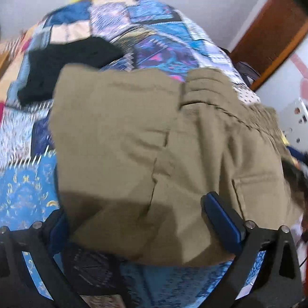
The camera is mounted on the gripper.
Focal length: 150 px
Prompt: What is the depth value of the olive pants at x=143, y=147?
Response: The depth is 11.5 centimeters.

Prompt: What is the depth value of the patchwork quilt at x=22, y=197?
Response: The depth is 13.8 centimeters.

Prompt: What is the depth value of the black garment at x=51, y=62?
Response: The depth is 25.6 centimeters.

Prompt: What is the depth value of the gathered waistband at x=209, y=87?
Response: The depth is 13.4 centimeters.

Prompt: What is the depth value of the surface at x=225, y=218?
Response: The depth is 7.4 centimeters.

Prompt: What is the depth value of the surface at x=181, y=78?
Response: The depth is 21.0 centimeters.

